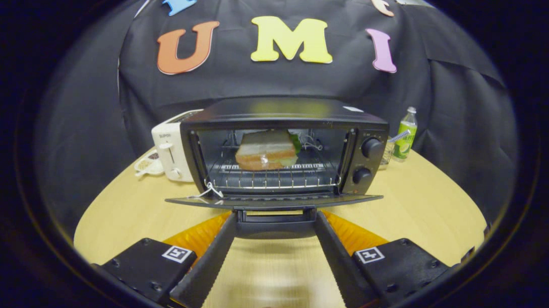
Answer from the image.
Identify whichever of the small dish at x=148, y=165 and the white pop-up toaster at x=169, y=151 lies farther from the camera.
The small dish.
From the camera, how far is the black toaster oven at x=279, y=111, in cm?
24.0 centimeters.
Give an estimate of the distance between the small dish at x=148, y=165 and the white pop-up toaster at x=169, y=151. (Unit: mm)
186 millimeters.
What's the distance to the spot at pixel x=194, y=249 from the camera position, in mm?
79 millimeters.
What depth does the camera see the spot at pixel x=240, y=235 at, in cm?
13.5 centimeters.
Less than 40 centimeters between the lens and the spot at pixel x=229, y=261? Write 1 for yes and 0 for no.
1
